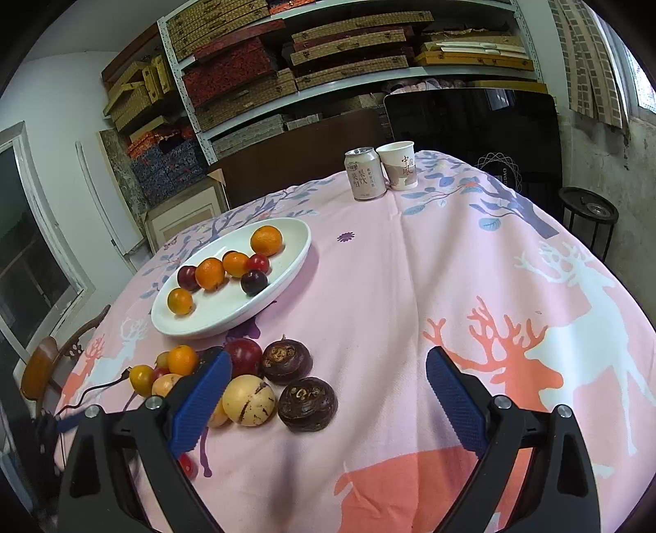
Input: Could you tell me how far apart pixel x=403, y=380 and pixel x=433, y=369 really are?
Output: 57 millimeters
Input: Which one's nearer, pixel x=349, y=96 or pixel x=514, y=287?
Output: pixel x=514, y=287
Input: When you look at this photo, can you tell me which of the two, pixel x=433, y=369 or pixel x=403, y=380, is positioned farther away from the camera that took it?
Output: pixel x=403, y=380
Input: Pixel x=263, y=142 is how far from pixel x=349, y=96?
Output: 491 millimeters
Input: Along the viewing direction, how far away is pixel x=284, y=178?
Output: 1145 millimeters
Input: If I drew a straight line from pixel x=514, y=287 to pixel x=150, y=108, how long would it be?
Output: 1808 millimeters
